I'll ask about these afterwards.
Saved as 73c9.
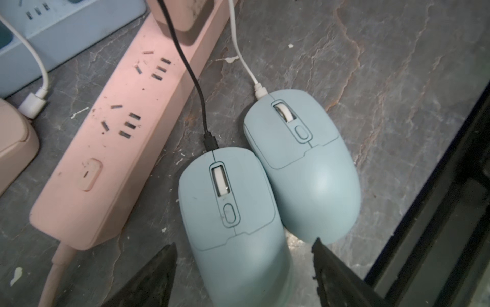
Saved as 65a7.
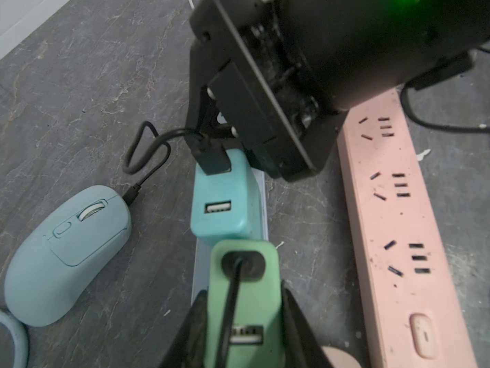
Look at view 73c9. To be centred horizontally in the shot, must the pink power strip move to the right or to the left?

Right

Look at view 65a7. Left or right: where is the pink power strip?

Right

